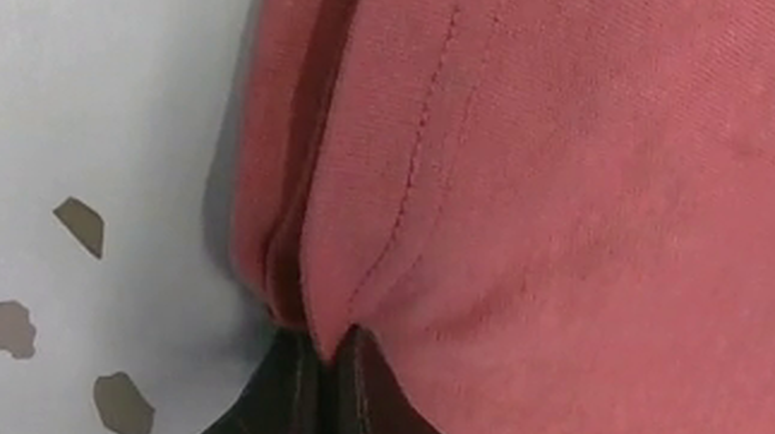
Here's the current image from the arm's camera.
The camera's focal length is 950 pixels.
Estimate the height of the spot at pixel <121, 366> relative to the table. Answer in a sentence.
Its height is 0.0 centimetres.
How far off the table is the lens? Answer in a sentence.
The camera is at 13.0 centimetres.
